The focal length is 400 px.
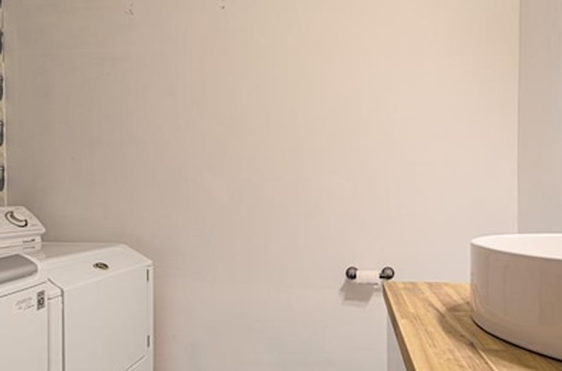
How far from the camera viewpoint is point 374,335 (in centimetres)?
176

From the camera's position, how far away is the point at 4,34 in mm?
2124

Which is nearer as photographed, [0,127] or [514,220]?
[514,220]

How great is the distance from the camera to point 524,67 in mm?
1611

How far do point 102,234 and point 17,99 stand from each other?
2.61 feet

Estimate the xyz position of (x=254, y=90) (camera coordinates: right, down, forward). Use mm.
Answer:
(-112, -437, 1882)

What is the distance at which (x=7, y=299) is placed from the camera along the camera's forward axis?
115 centimetres

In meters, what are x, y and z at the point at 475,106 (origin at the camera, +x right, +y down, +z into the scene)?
(0.86, -0.35, 1.70)

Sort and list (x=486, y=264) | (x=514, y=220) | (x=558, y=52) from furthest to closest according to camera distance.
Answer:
(x=514, y=220) → (x=558, y=52) → (x=486, y=264)

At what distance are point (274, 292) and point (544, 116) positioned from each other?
1.35 metres

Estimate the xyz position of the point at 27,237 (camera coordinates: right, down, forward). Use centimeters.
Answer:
(-105, 22, 177)

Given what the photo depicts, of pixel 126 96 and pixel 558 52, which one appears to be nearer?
pixel 558 52

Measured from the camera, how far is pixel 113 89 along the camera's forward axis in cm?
201

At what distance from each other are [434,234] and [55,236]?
182 cm

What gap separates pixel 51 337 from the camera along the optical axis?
1.29 meters

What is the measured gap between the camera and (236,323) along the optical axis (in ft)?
6.18

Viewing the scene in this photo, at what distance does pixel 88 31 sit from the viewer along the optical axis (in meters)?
2.04

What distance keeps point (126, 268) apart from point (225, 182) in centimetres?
56

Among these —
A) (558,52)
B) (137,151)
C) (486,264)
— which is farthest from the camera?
(137,151)

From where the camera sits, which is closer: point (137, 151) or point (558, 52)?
point (558, 52)

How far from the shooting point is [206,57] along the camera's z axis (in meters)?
1.93

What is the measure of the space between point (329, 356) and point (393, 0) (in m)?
1.64

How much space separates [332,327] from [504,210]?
0.94 metres
